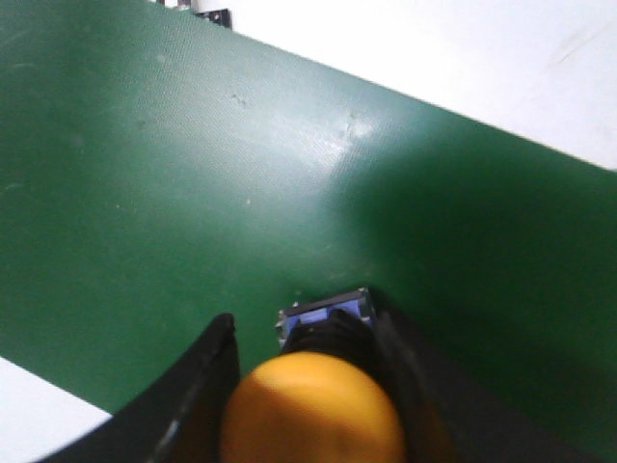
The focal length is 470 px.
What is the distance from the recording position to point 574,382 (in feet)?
0.508

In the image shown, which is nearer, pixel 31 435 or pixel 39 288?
pixel 39 288

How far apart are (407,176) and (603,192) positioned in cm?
6.0

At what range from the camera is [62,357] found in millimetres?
186

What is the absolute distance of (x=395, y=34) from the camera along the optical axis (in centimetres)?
22.6

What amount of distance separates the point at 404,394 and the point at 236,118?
0.112 metres

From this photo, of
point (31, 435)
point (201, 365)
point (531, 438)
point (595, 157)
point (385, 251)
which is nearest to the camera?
point (531, 438)

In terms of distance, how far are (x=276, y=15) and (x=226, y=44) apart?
0.080m

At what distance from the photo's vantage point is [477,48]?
8.69 inches

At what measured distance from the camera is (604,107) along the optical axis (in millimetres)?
214

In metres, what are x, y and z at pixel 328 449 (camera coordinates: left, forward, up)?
(-0.004, 0.081, -0.039)

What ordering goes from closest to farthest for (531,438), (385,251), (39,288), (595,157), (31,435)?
(531,438), (385,251), (39,288), (595,157), (31,435)

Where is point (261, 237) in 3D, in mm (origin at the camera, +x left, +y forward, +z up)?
(16, 169, -6)

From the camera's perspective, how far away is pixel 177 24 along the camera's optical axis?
16.9cm

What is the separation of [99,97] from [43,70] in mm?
25

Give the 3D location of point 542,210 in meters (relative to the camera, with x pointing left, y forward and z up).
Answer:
(-0.076, 0.153, 0.003)

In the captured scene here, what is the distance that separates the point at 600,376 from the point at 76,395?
0.187 meters

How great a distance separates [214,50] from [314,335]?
0.108m

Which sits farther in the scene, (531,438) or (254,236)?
(254,236)

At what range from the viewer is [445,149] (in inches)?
6.15

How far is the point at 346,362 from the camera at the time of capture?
4.06 inches

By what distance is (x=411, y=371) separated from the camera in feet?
0.284

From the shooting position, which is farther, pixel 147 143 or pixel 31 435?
pixel 31 435
